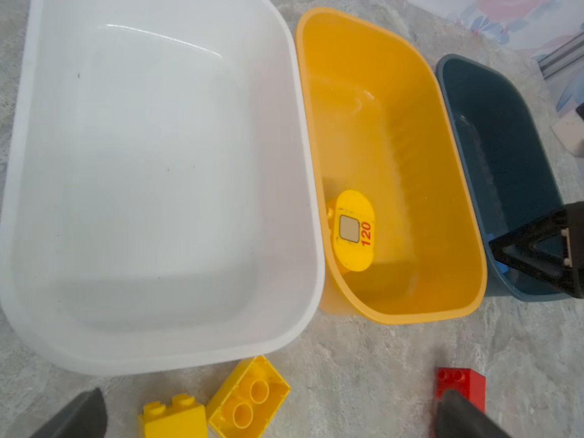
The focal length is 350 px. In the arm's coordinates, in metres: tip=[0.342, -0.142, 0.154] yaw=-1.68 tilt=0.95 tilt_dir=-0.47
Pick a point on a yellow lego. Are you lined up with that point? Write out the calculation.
Yellow lego: at (172, 426)
Going straight down, the gripper lands at: (166, 387)
Gap right in the picture ≈ 0.000 m
Gap up in the picture ≈ -0.016 m
Picture right, in the arm's axes = (cos(yaw), sin(yaw)) = (cos(-1.68), sin(-1.68)) = (-0.109, -0.994)
Picture up, in the arm's axes = (-sin(yaw), cos(yaw)) = (0.994, -0.109)
Move = gap right · picture right + gap up · picture up = 0.000 · (-0.109, -0.994) + (-0.016) · (0.994, -0.109) = (-0.016, 0.002) m
New position = tip + move = (0.342, -0.142) + (-0.016, 0.002) = (0.326, -0.140) m
Length of the move = √((-0.016)² + 0.002²) = 0.016 m
Lined up (within 0.02 m)? 0.016 < 0.02, so yes
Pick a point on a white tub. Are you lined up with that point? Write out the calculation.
White tub: at (162, 263)
Going straight down, the gripper lands at: (166, 387)
Gap right in the picture ≈ -0.011 m
Gap up in the picture ≈ 0.070 m
Picture right, in the arm's axes = (cos(yaw), sin(yaw)) = (cos(-1.68), sin(-1.68)) = (-0.109, -0.994)
Picture up, in the arm's axes = (-sin(yaw), cos(yaw)) = (0.994, -0.109)
Move = gap right · picture right + gap up · picture up = -0.011 · (-0.109, -0.994) + 0.070 · (0.994, -0.109) = (0.071, 0.003) m
New position = tip + move = (0.342, -0.142) + (0.071, 0.003) = (0.413, -0.139) m
Length of the move = √(0.071² + 0.003²) = 0.071 m
Lined up (within 0.02 m)? 0.071 ≥ 0.02, so no
